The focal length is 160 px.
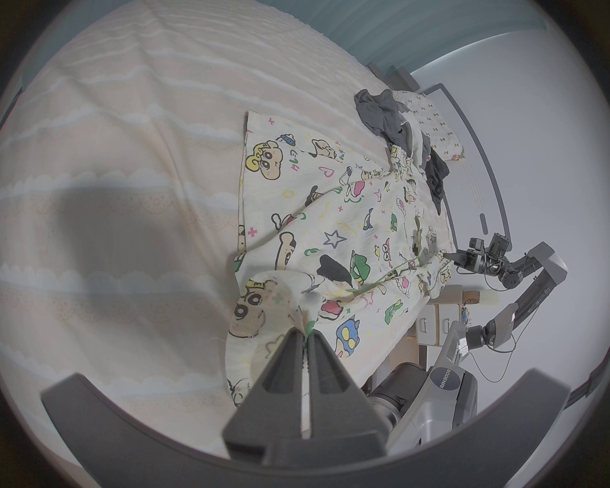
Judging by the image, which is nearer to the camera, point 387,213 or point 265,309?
point 265,309

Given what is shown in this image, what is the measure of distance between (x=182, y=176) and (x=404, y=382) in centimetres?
56.7

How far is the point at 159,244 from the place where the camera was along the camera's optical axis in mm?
95

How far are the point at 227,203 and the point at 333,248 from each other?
116 mm

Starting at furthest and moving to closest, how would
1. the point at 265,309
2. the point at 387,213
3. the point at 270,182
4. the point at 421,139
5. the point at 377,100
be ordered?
1. the point at 421,139
2. the point at 377,100
3. the point at 387,213
4. the point at 270,182
5. the point at 265,309

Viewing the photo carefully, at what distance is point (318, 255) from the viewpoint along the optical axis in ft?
0.539

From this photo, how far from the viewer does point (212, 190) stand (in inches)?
4.91

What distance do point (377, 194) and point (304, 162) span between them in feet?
0.465

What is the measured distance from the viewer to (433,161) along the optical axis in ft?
2.105

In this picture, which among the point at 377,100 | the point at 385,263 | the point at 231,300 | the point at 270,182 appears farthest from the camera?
the point at 377,100

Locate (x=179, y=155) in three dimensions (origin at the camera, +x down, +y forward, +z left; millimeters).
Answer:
(-73, 106, 104)

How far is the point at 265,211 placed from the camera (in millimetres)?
141

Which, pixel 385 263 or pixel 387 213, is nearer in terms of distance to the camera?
pixel 385 263

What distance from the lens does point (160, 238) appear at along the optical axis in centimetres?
9.6

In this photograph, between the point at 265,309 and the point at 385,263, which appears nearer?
the point at 265,309

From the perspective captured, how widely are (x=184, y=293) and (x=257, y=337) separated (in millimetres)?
62

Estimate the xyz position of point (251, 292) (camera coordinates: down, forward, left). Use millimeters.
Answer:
(31, 102, 34)

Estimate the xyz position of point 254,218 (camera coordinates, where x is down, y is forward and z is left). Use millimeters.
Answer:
(-22, 134, 42)

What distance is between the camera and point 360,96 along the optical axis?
1.214ft

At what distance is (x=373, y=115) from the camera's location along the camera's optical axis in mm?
355

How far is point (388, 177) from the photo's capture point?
1.020 feet

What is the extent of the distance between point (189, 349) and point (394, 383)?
46.7 centimetres

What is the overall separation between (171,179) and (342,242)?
0.588 ft
